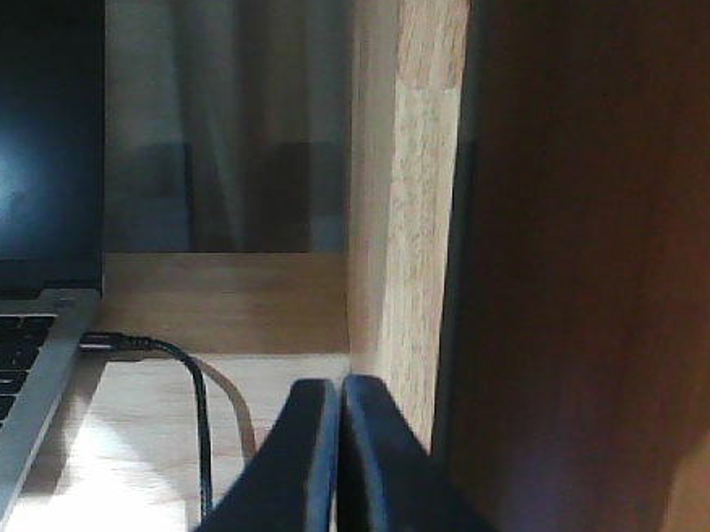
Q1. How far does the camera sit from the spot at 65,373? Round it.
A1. approx. 43cm

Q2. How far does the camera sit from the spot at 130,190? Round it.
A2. approx. 62cm

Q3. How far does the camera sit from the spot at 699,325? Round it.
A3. approx. 37cm

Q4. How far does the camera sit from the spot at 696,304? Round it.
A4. approx. 37cm

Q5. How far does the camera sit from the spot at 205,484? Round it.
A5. approx. 36cm

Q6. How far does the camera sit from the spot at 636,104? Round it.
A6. approx. 42cm

